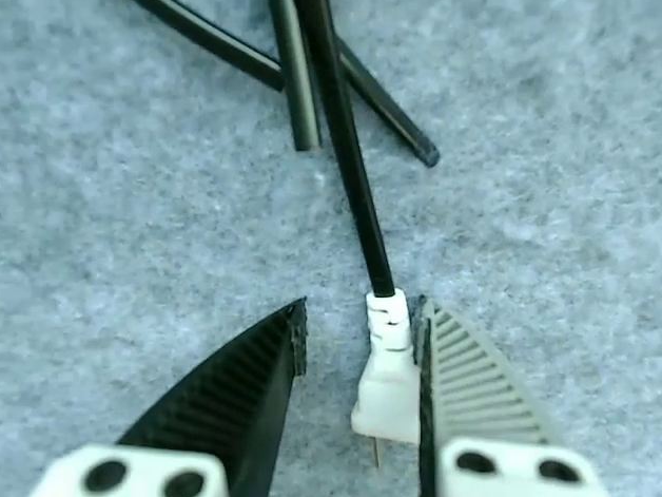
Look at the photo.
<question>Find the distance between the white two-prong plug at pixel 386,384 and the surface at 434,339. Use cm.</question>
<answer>About 2.8 cm.</answer>
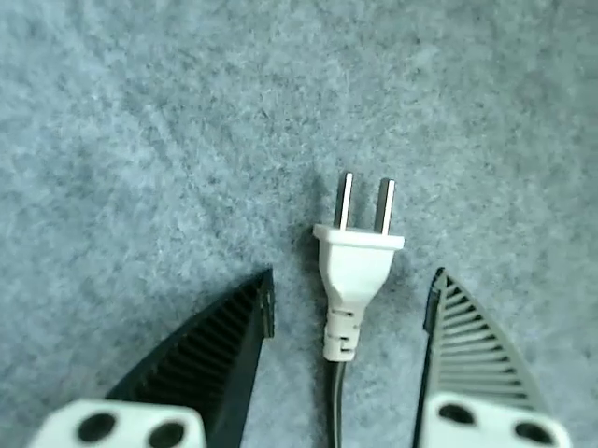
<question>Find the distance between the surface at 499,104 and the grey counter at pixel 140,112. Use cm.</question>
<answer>About 11.2 cm.</answer>
